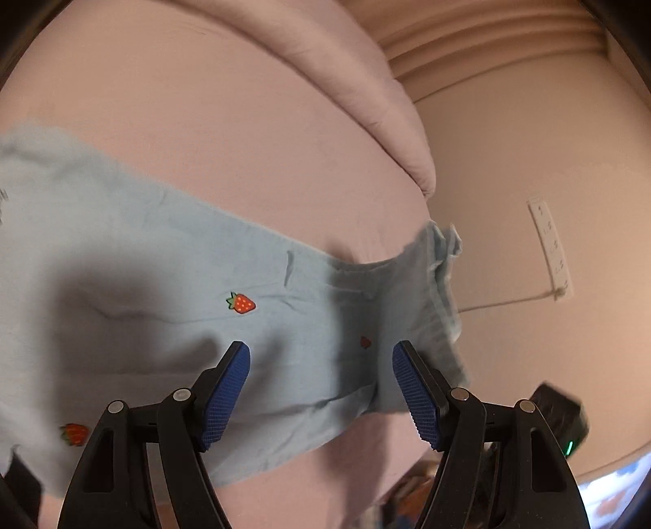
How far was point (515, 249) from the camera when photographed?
0.768m

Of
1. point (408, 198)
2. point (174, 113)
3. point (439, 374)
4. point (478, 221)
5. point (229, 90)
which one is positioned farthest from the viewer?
point (478, 221)

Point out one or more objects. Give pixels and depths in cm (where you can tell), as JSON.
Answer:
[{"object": "pink bed sheet", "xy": [244, 134], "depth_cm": 19.7}, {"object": "rolled pink duvet", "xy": [358, 81], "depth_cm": 33.9}, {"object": "white power strip", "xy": [549, 248]}]

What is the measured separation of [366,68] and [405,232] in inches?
13.01

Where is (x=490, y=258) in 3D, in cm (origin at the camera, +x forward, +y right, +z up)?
(83.5, 65.7, 7.7)

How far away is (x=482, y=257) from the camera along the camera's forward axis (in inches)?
33.63

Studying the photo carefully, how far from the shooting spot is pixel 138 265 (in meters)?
0.112

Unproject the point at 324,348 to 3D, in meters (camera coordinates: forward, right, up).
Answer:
(0.208, 0.001, -0.061)

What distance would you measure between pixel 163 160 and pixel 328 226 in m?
0.173

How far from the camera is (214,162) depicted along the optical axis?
6.58 inches

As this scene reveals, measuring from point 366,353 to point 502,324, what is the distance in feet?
2.796

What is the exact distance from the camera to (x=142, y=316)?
0.354 ft

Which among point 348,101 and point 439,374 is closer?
point 439,374

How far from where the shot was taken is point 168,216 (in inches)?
5.20

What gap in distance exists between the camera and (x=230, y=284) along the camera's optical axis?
0.158 m

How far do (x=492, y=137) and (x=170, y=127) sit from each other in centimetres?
121.5

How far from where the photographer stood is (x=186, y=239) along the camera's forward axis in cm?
13.9

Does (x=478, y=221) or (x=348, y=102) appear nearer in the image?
(x=348, y=102)
